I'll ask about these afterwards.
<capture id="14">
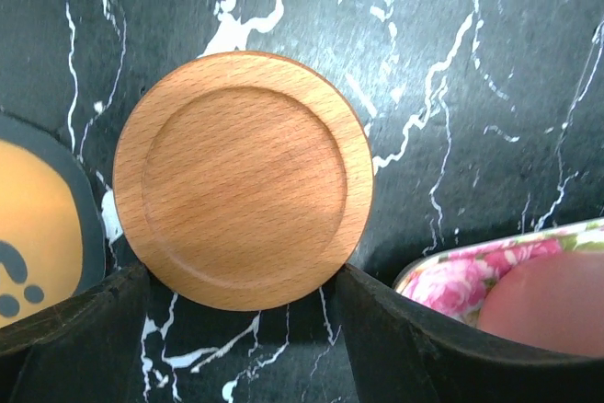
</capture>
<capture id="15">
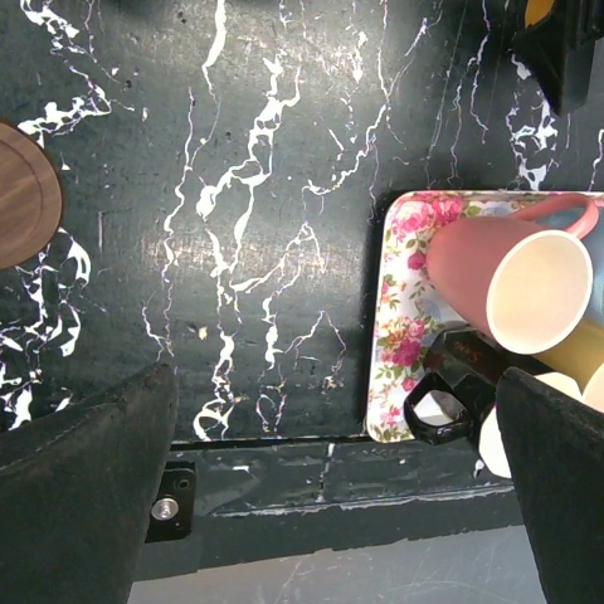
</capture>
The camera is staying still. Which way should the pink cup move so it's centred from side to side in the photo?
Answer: left
